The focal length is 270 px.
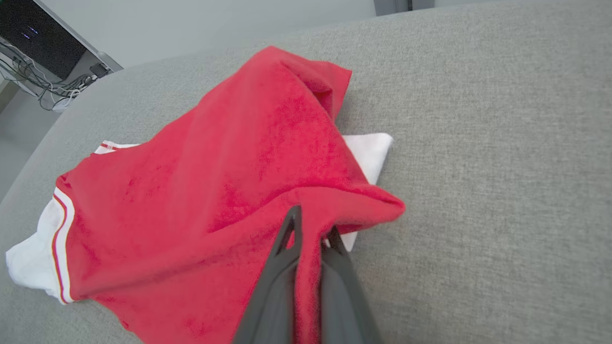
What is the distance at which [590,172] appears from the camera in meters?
0.130

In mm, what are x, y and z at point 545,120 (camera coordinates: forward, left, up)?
(152, -134, 29)

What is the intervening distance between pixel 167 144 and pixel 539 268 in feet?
0.834

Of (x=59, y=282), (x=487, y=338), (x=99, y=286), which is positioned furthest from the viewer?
(x=59, y=282)

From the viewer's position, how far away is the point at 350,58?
245mm

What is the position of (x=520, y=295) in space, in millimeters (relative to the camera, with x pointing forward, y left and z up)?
(115, -94, -54)

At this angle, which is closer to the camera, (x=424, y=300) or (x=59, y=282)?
(x=424, y=300)

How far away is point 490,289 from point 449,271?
18mm

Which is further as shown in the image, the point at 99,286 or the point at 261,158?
the point at 99,286

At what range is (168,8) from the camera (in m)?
0.707

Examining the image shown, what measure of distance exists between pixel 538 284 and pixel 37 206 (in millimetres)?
487

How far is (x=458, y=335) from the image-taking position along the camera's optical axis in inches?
4.53

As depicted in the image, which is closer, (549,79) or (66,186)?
(549,79)

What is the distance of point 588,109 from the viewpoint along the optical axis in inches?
5.80

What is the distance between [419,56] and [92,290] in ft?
1.007

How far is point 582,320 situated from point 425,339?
6.2 centimetres

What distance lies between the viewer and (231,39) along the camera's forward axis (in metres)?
0.740

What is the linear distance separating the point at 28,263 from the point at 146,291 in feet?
0.534

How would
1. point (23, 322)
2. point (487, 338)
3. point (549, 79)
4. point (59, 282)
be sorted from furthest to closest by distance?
point (23, 322) > point (59, 282) > point (549, 79) > point (487, 338)

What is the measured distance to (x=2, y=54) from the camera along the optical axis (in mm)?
1430

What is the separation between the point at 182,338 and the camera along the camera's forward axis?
0.513ft

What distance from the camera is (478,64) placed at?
0.629ft

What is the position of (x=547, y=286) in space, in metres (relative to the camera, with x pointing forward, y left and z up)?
(0.113, -0.105, -0.050)
